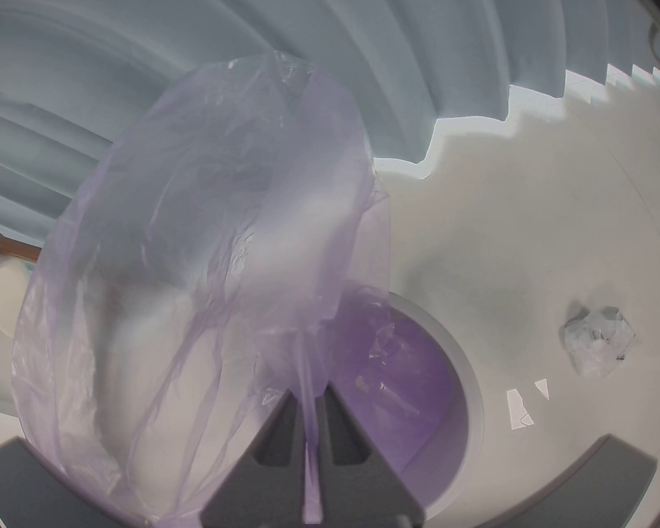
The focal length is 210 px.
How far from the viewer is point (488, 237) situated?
324mm

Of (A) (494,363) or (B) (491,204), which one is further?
(B) (491,204)

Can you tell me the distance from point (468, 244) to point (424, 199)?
0.128 metres

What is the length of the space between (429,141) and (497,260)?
0.280 m

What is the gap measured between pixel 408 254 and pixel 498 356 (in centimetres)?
23.8

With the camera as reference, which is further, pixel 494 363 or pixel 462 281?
pixel 462 281

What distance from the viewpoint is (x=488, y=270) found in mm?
312

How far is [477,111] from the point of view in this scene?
1.103ft

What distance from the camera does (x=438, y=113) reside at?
1.282 ft

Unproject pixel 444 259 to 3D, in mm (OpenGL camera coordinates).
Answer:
(207, 10, -362)

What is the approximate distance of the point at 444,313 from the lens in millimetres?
337

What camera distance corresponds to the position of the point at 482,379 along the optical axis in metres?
0.269

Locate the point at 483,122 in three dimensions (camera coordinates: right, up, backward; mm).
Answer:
(335, 306, -354)

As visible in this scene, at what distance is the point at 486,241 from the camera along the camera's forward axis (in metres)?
0.325

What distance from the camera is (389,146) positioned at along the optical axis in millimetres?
412

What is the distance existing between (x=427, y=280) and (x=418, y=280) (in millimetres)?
17

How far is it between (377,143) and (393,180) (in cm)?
8.8

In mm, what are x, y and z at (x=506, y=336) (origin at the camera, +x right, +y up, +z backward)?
(278, -109, -269)

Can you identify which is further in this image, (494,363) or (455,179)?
(455,179)

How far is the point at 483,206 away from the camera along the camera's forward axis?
34.0cm

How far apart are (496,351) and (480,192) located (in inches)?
11.01
